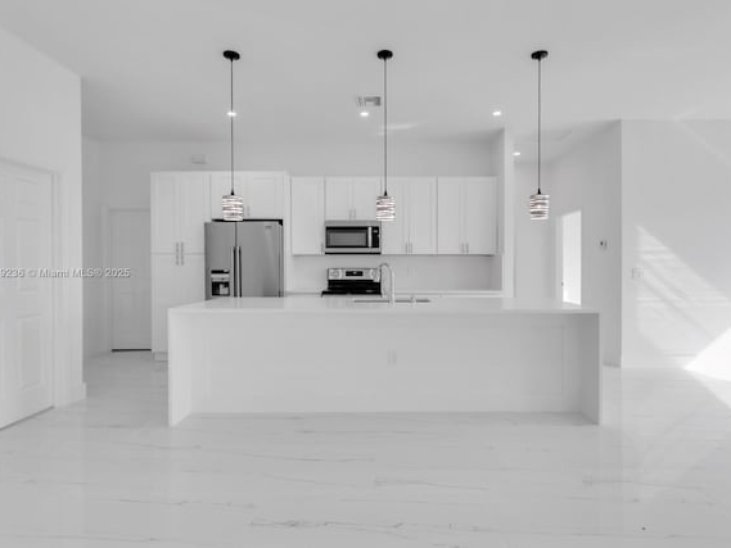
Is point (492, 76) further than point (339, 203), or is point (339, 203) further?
point (339, 203)

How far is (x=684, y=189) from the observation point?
4.99 m

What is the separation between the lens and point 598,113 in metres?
4.80

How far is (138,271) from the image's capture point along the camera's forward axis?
6.10 m

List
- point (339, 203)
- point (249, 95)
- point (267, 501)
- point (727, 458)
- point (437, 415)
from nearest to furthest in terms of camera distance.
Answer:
point (267, 501) → point (727, 458) → point (437, 415) → point (249, 95) → point (339, 203)

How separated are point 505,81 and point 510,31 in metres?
0.90

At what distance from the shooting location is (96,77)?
3.97 m

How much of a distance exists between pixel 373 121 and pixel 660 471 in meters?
4.20

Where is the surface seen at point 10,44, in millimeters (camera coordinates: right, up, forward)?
(-2553, 1658, 3286)

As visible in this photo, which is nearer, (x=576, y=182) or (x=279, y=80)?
(x=279, y=80)

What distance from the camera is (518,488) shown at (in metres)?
2.26

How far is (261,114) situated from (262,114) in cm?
1

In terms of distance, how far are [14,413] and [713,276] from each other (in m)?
6.82

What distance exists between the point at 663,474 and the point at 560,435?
2.18 feet

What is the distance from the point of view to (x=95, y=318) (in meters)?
5.91

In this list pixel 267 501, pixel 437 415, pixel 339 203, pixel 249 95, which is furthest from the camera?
pixel 339 203

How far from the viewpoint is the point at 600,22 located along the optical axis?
2984mm

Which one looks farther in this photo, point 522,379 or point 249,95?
point 249,95

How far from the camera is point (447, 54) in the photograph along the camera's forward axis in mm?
3485

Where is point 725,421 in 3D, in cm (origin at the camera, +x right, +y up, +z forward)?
(264, -109, 322)

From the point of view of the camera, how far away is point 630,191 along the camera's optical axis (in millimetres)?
5030

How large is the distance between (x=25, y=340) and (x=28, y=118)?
1698 millimetres

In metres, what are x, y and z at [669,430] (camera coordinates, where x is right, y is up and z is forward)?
(2.11, -1.08, 3.04)
